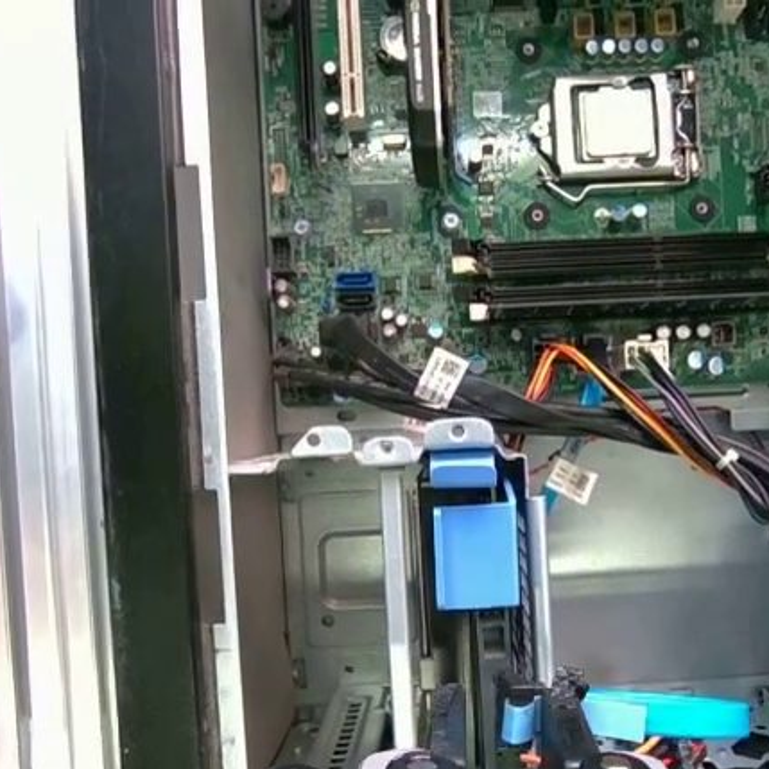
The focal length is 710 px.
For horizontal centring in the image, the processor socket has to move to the left.
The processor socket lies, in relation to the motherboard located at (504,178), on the right side of it in the image.
